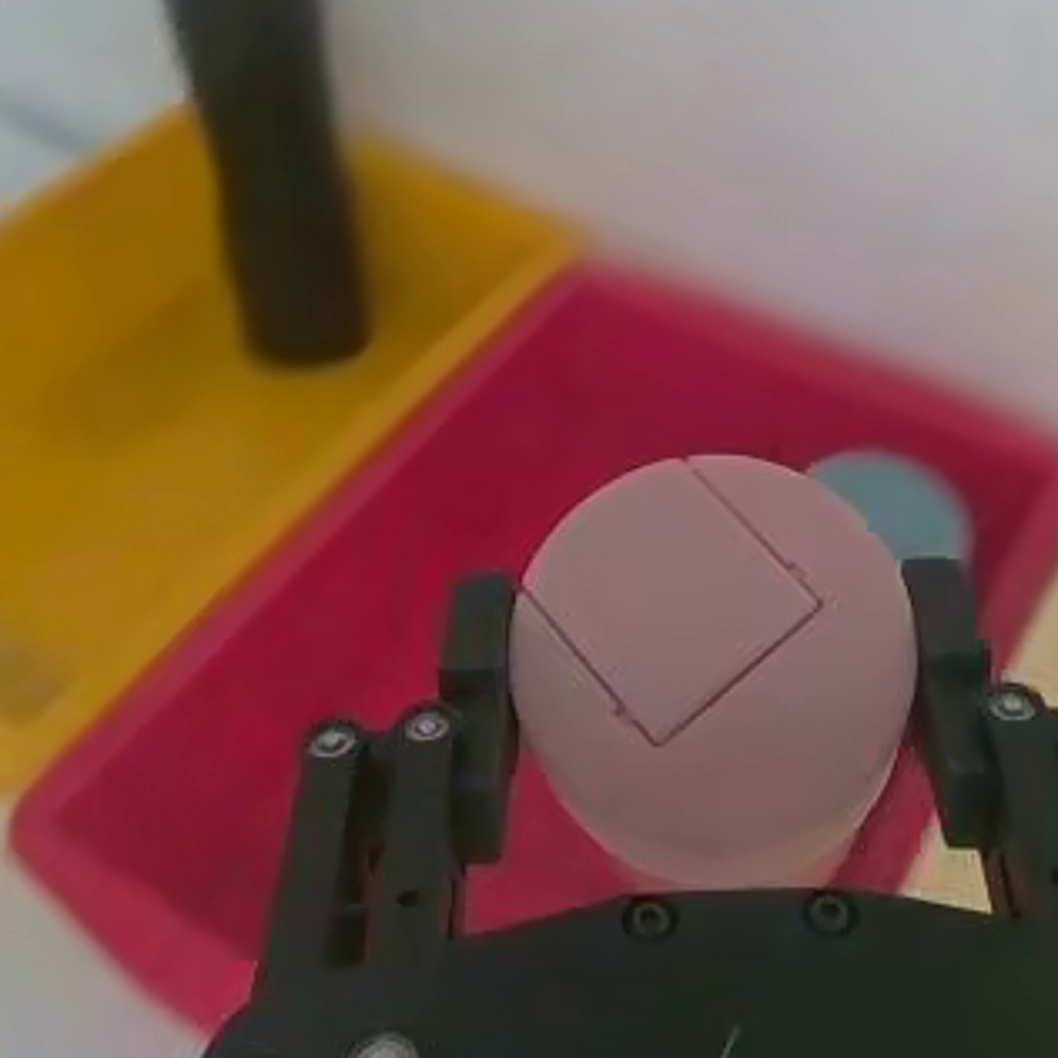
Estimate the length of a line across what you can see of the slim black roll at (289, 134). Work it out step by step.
Actual size ≈ 3.9 cm
Edge pixels: (211, 148), (333, 127)
Size in the image = √((333 − 211)² + (148 − 127)²) = 124 px
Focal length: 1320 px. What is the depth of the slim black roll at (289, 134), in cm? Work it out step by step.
Distance from the camera = focal length × actual size ÷ size in the image = 1320 × 3.9 ÷ 124 = 41.5 cm
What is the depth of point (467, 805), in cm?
14.5
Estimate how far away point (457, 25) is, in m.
0.431
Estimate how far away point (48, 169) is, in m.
0.575
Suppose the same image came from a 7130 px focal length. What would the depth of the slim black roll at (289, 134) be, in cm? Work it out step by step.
Distance from the camera = focal length × actual size ÷ size in the image = 7130 × 3.9 ÷ 124 = 224.2 cm
